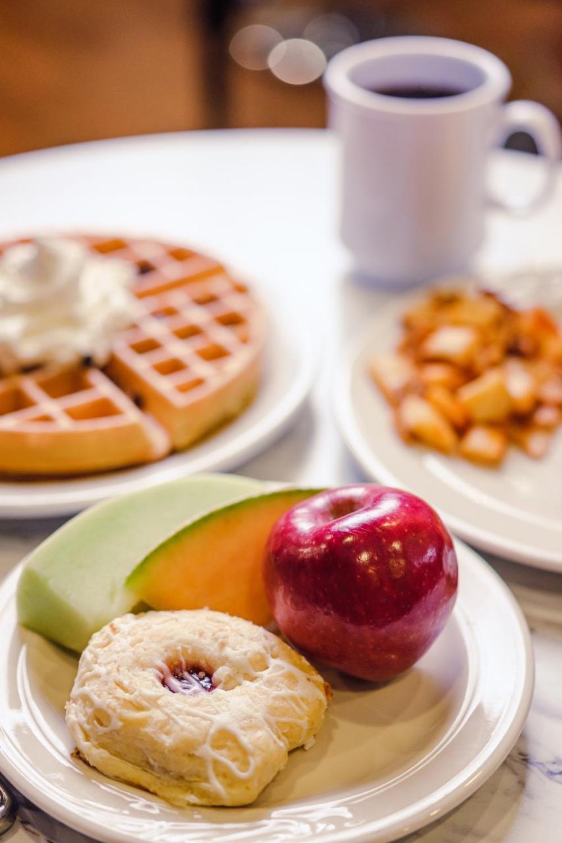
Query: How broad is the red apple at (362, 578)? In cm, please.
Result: Somewhere near 7.2 centimetres.
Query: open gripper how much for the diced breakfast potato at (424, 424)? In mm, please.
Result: roughly 18 millimetres
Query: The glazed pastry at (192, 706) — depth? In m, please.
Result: 0.513 metres.
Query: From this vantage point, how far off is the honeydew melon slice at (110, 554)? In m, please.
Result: About 0.577 metres from the camera.
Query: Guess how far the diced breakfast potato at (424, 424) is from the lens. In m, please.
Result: Approximately 0.700 metres.
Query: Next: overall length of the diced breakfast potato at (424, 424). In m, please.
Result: About 0.034 metres.
